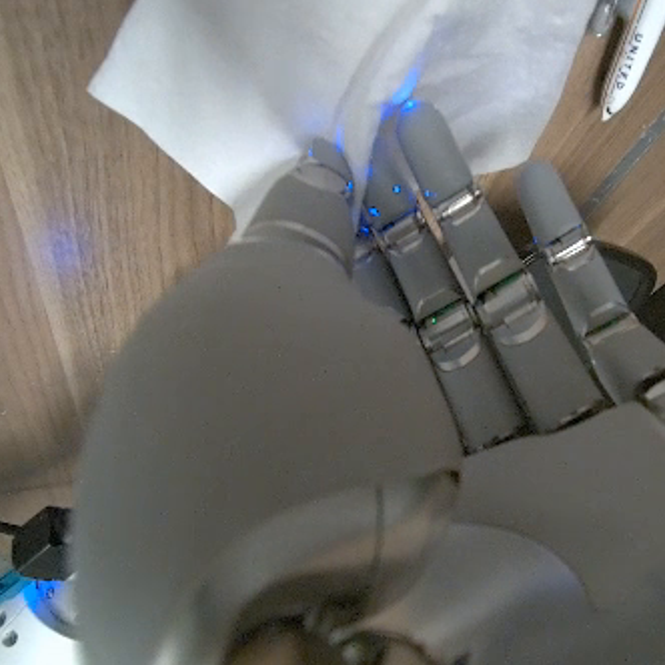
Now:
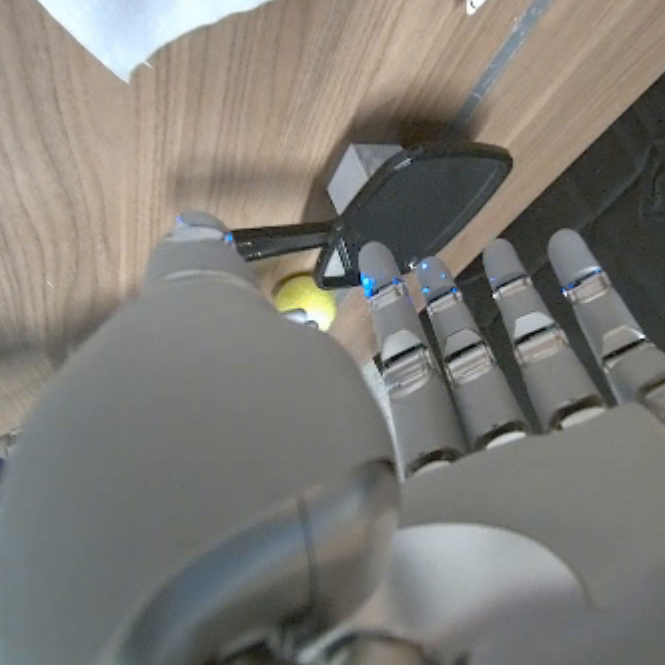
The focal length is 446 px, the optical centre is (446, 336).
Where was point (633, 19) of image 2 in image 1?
out of view
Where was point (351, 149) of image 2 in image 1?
hidden
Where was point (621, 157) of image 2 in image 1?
out of view
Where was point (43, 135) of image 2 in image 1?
[194, 232]
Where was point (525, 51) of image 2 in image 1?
[650, 156]
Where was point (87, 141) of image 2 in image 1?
[230, 238]
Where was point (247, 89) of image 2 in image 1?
hidden
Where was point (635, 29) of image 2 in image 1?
out of view
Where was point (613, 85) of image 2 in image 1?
out of view
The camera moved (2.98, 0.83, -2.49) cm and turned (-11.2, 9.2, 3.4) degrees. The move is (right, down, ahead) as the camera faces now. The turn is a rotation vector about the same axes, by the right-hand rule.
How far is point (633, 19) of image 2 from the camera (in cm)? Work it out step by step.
Match in image 1: out of view, so can't triangulate
Depth by eye ≈ 38.3 cm
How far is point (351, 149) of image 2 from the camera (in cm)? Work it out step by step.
Match in image 1: hidden, so can't triangulate
Depth by eye ≈ 35.2 cm
